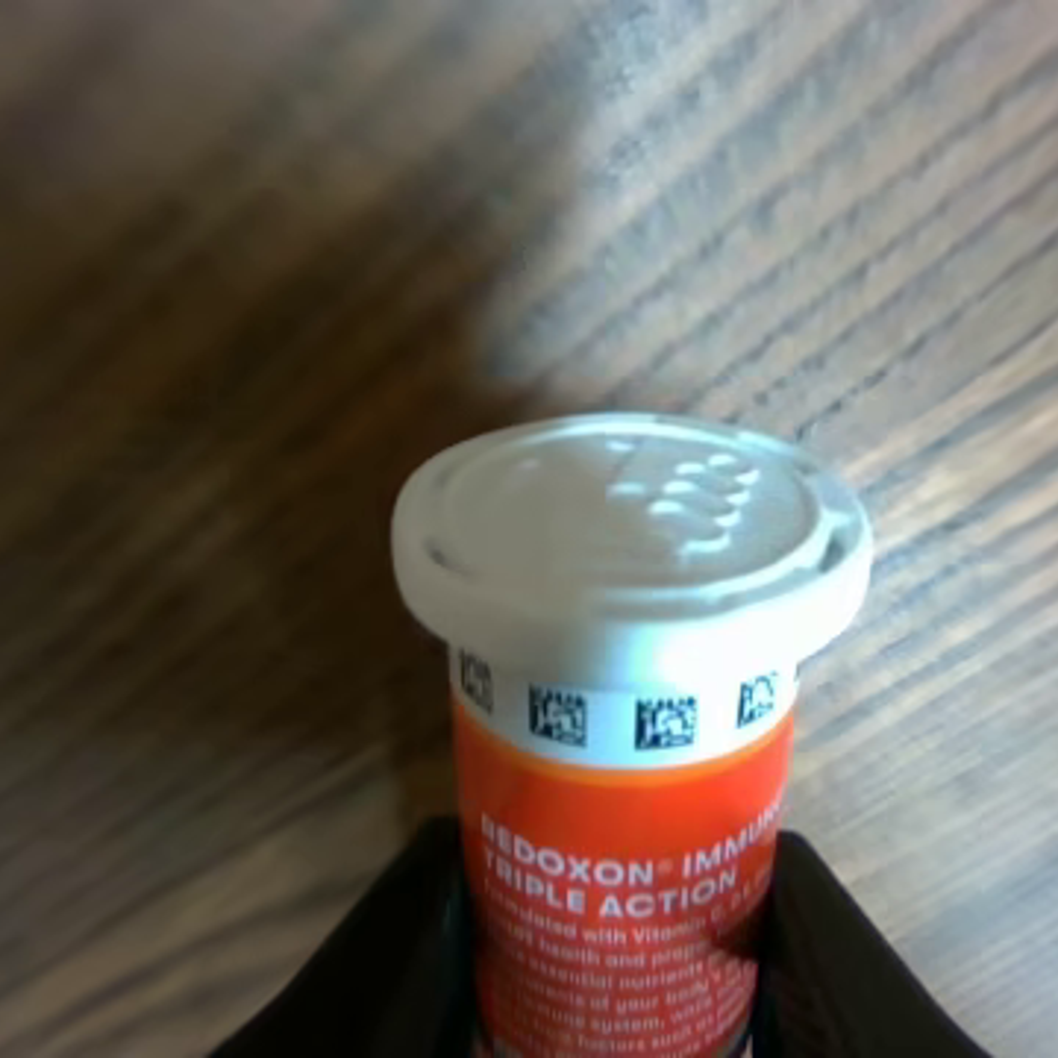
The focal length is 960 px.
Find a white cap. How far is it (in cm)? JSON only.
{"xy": [636, 548], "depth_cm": 6.9}
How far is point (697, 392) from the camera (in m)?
0.097
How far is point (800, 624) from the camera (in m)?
0.066
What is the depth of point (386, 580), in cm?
9.9
